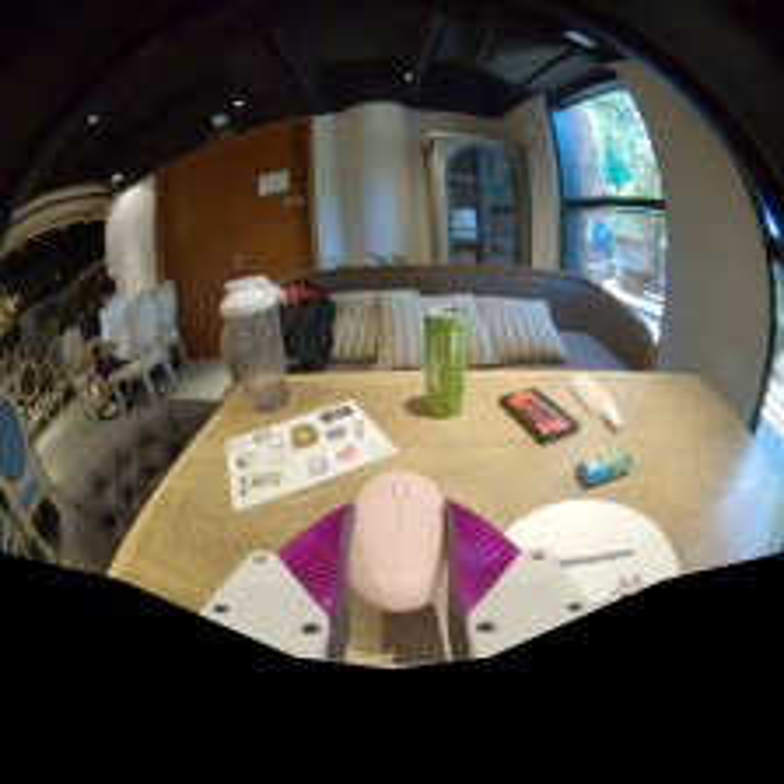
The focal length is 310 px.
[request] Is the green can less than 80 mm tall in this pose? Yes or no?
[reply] no
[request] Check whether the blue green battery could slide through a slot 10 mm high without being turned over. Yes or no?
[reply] no
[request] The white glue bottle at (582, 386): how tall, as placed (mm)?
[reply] 19 mm
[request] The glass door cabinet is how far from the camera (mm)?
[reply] 2091 mm
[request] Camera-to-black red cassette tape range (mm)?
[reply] 399 mm
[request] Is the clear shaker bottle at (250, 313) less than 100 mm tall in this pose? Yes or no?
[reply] no
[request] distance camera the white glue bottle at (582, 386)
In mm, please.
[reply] 460 mm
